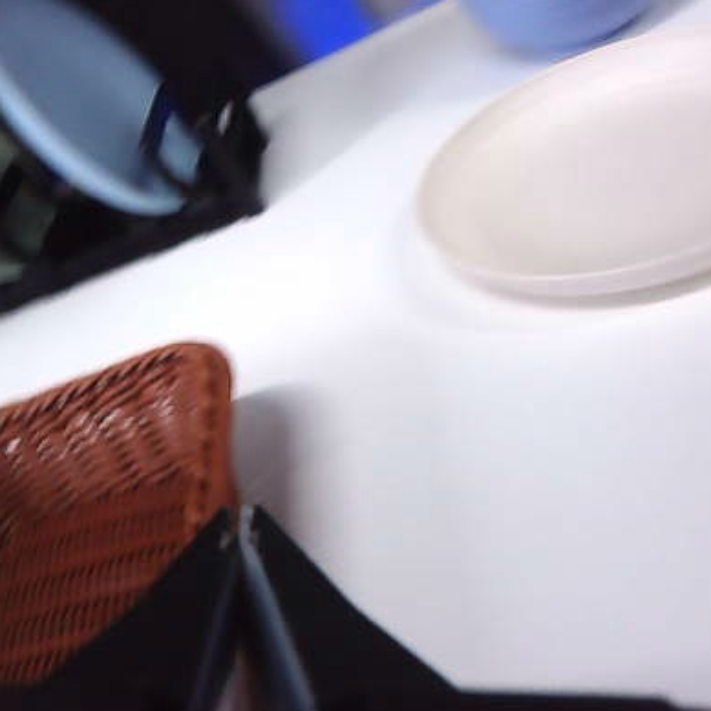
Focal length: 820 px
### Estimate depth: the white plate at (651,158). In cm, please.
41.0

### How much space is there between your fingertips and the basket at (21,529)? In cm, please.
31.8

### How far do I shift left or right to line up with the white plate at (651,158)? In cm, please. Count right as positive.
+20.3

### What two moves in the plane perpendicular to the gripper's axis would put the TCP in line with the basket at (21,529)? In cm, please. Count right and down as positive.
-11.1, +15.3

